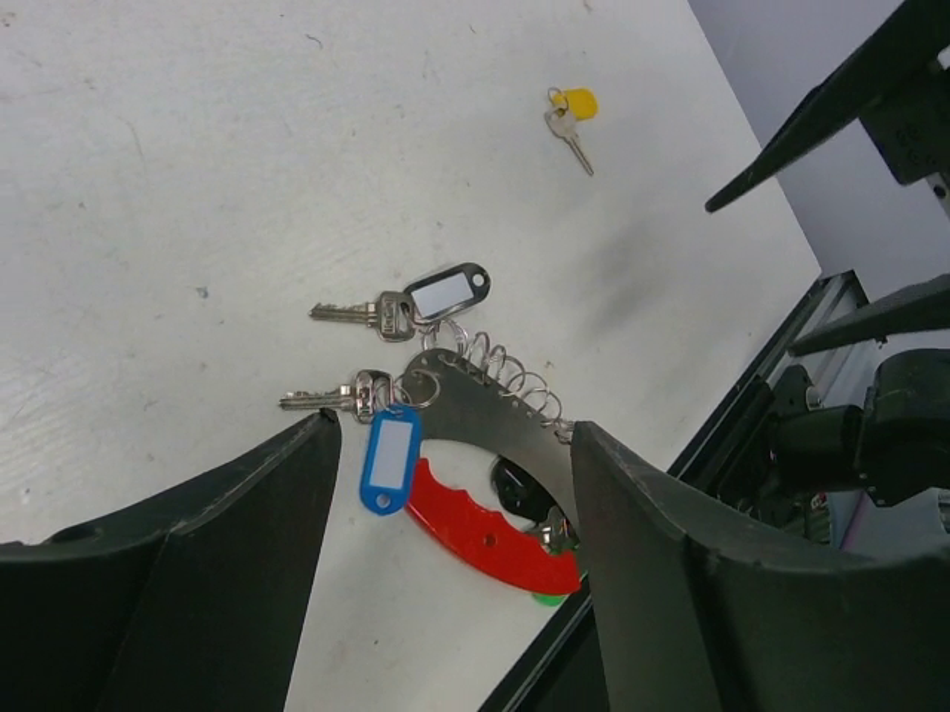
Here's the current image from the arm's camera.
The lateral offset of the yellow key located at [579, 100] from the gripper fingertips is 7.8 centimeters right.
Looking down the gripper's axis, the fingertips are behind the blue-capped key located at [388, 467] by 4.6 centimeters.
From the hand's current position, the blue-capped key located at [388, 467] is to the left.
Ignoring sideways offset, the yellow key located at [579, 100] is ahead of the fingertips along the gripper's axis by 33.6 centimeters.
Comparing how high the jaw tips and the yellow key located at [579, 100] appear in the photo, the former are lower.
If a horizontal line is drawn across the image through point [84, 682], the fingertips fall above it.
